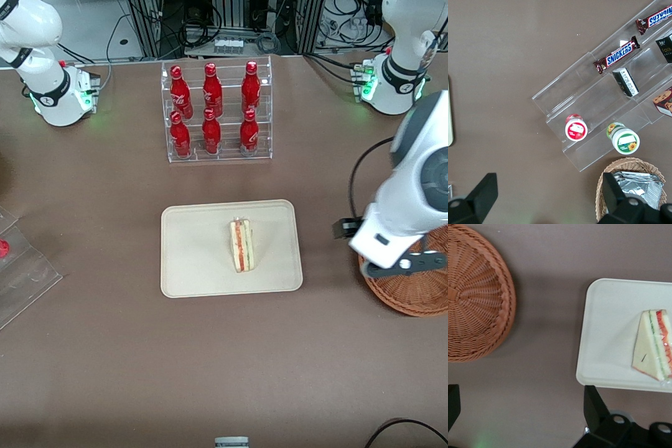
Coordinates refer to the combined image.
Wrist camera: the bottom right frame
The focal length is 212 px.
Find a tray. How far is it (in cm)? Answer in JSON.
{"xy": [609, 350], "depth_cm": 49.2}
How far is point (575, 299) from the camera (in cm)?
45.7
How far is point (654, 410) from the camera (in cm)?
54.4
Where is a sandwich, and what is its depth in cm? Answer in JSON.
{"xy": [658, 345], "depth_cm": 41.3}
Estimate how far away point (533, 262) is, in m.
0.436
